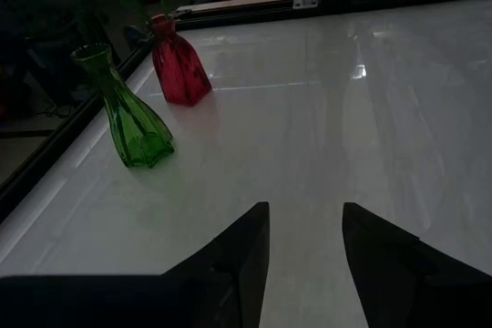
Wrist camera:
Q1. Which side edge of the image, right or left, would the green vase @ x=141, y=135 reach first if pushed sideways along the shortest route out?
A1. left

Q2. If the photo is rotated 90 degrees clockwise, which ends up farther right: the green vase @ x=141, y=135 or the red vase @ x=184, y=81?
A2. the red vase

